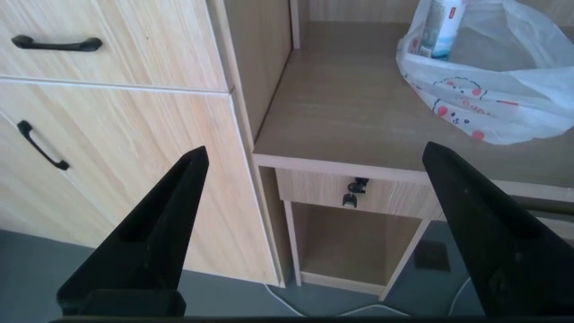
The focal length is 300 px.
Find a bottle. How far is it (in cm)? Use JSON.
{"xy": [440, 26], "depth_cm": 46.2}
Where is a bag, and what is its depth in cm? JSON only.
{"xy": [502, 81], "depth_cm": 41.0}
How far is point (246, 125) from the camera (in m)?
0.45
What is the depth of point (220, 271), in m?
0.95
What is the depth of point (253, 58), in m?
0.43
